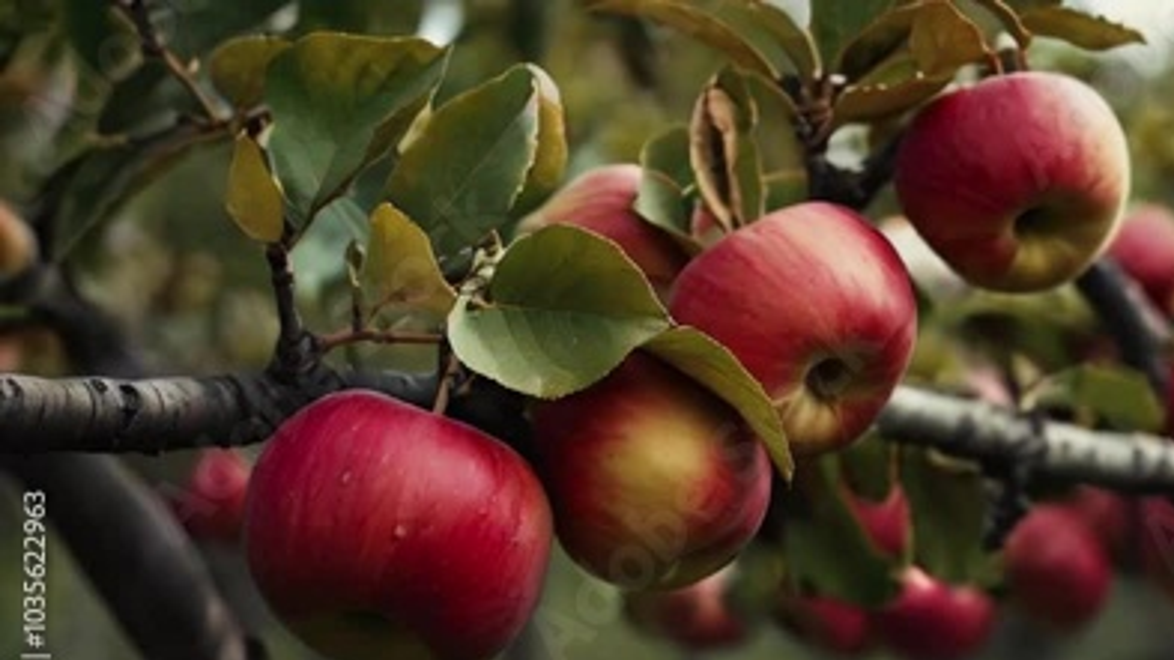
Input: How wide is the ripe apple at pixel (395,536), for grasping purposes? Reply in plain English.
Output: 7.7 cm or so.
Input: Tell me if the leaf at pixel (557,315) would slide into a 9.1 cm opening without touching the sides. Write 1 for yes and 0 for no.
Output: 1
Input: Estimate how far from the lens the ripe apple at pixel (395,536) is. Reply in plain English.
Output: Somewhere near 59.8 cm.
